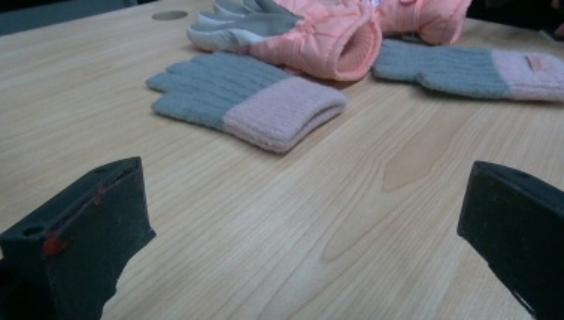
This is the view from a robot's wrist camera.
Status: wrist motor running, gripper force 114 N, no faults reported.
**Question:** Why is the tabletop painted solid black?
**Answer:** It isn't; it's light wood-grain.

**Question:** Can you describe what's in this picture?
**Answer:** Two dark gripper jaws reach over a light wood-grain table where grey-blue and pink knitted gloves lie near a puffy pink and grey pair.

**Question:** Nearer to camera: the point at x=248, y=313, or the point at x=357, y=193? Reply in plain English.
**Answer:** Of the point at x=248, y=313 and the point at x=357, y=193, the camera is closer to the point at x=248, y=313.

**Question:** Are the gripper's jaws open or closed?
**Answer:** Open

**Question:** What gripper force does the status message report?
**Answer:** The reported gripper force is 114 N.

